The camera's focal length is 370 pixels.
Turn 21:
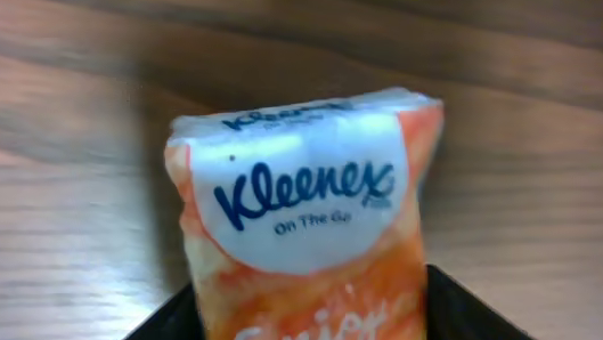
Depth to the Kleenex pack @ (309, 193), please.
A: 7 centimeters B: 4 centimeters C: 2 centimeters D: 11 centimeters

A

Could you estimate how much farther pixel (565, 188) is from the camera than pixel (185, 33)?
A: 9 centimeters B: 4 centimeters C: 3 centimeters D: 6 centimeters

C

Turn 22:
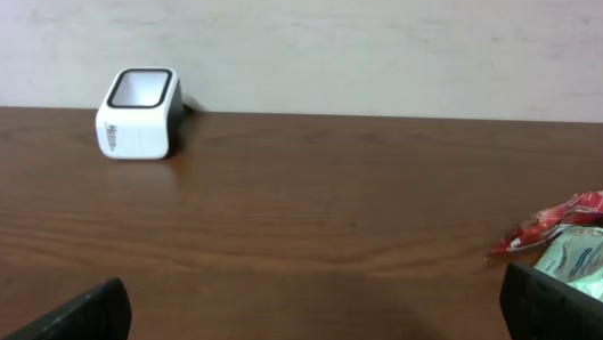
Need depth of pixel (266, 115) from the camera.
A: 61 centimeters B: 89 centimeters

A

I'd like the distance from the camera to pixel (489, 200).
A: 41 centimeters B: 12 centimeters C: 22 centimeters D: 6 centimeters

A

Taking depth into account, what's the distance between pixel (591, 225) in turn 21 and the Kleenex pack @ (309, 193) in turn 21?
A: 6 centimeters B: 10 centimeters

B

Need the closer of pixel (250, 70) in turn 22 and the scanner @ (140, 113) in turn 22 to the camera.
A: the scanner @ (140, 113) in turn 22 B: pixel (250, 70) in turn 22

A

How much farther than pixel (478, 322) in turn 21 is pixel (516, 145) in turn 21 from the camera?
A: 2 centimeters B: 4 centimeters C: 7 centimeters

B

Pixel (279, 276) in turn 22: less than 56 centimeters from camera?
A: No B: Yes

B

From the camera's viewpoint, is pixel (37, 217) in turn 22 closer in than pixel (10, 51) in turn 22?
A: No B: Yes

B

